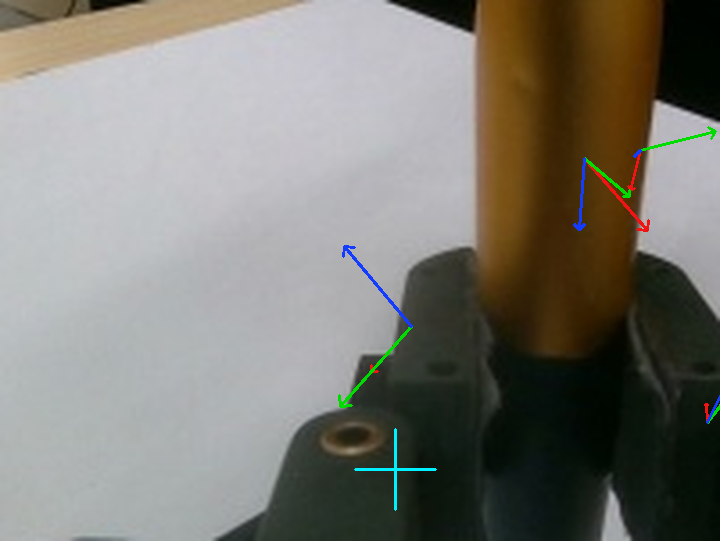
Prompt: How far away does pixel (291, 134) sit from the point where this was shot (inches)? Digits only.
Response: 15.9

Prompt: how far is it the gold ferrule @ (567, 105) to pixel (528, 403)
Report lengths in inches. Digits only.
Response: 1.4

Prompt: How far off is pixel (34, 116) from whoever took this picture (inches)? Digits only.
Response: 15.1

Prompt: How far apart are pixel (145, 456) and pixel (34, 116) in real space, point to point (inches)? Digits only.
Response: 8.5

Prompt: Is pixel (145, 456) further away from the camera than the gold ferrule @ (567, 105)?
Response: yes

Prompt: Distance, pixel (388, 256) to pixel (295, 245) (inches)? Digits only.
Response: 1.5

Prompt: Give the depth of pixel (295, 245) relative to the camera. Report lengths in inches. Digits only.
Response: 12.8

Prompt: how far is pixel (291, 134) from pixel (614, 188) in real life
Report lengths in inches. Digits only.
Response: 13.7

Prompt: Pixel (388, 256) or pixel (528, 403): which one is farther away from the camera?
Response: pixel (388, 256)

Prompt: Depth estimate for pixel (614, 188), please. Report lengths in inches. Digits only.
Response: 2.6

